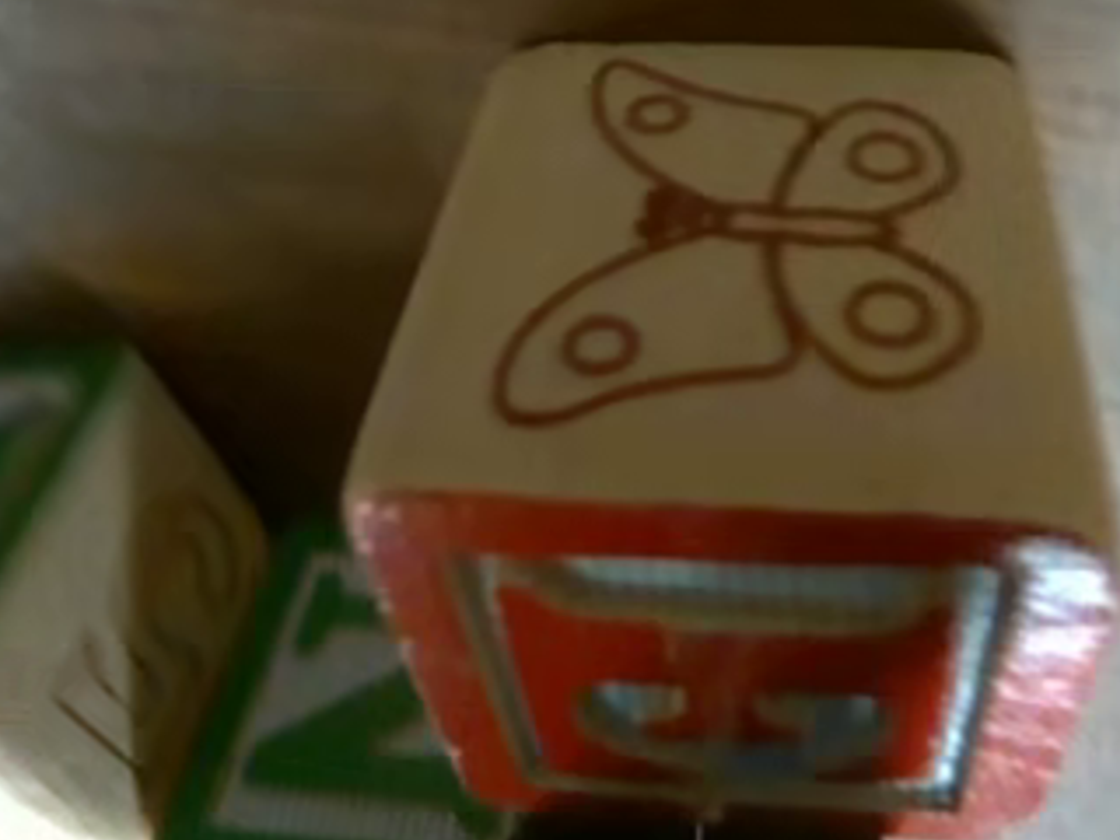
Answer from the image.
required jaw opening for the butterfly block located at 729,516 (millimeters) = 30
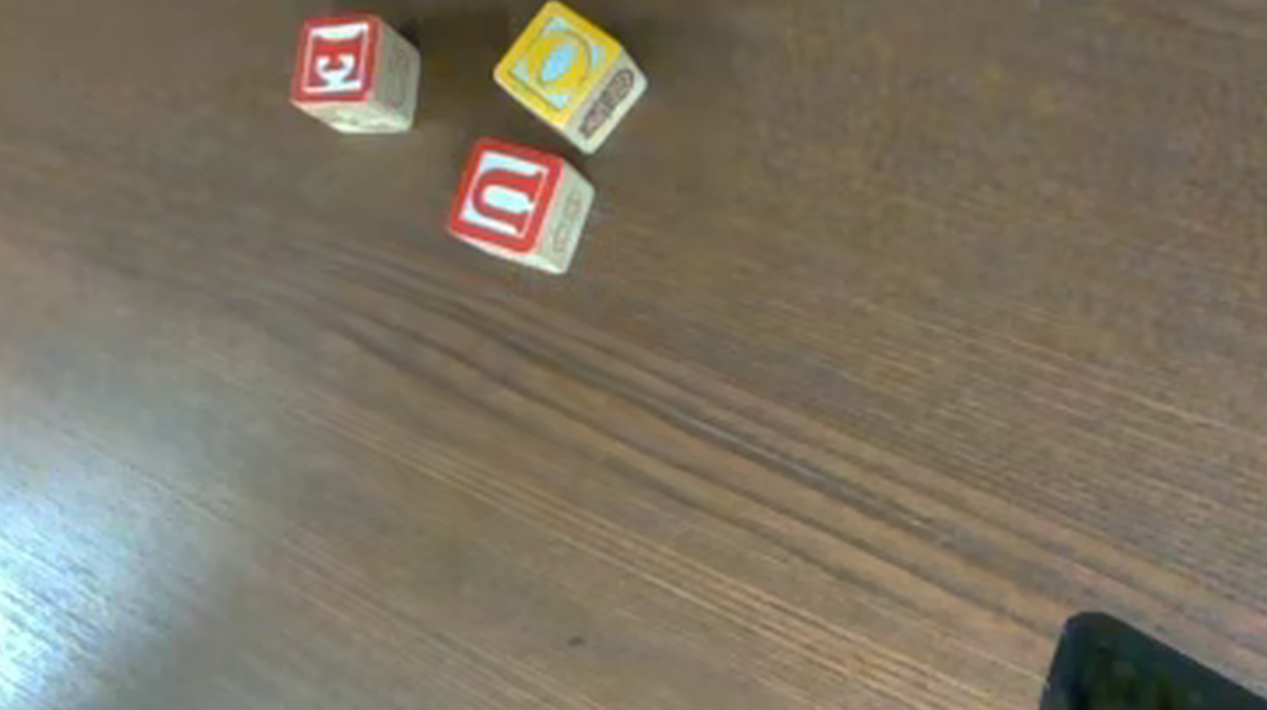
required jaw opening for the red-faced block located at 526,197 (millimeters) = 38
